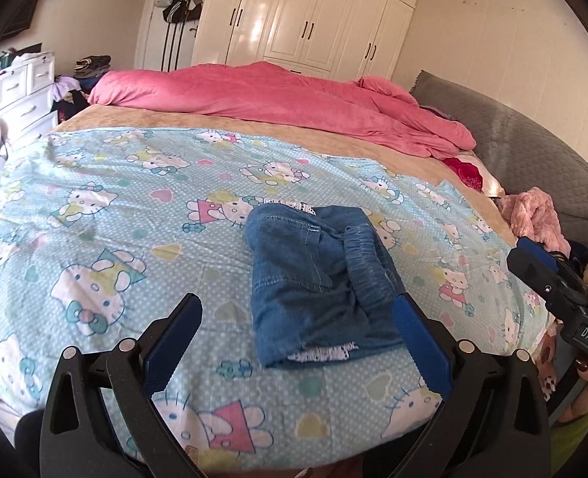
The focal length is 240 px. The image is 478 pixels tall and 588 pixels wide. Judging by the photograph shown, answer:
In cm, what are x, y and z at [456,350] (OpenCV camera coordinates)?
(5.7, 4.0, 6.2)

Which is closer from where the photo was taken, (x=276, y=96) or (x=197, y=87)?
(x=197, y=87)

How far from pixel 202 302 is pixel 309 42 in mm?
2818

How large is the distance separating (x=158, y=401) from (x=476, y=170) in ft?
4.618

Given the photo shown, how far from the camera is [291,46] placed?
6.362 feet

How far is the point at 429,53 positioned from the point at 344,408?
9.757ft

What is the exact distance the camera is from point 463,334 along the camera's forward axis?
9.34 inches

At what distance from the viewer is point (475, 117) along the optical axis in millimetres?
1130

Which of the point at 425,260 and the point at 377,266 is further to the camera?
the point at 425,260

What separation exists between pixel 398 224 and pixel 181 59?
10.979 feet

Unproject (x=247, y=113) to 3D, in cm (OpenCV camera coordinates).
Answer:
(-14.7, -39.0, 65.1)

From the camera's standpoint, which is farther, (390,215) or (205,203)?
(390,215)

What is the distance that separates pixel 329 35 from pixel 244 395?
2968 millimetres

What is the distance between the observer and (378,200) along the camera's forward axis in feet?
1.539

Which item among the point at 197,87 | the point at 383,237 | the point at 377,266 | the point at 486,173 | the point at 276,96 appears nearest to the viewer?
the point at 377,266

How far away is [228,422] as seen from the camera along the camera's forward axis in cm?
13.9

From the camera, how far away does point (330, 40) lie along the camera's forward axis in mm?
1914

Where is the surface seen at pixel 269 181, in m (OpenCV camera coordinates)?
(-0.043, -0.101, 0.407)

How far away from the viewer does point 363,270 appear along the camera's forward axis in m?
0.214

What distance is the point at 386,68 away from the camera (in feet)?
7.159

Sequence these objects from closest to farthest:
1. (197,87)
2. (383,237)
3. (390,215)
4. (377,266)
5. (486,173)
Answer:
(377,266) < (383,237) < (390,215) < (197,87) < (486,173)

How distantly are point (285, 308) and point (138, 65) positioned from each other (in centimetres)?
367.6

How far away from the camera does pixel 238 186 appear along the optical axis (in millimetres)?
372
